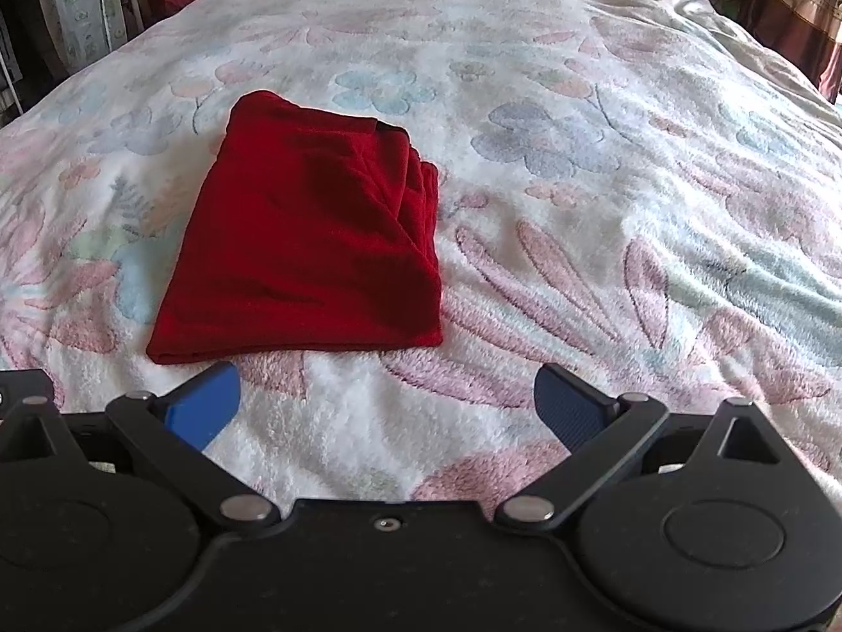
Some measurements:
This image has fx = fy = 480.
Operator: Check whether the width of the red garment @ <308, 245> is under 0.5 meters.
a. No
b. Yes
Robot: b
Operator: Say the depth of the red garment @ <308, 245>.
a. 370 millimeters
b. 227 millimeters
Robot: a
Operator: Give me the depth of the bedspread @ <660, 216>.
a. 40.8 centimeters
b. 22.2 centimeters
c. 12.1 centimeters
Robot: a
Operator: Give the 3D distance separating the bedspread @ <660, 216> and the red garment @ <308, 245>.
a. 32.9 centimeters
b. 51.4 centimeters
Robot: a
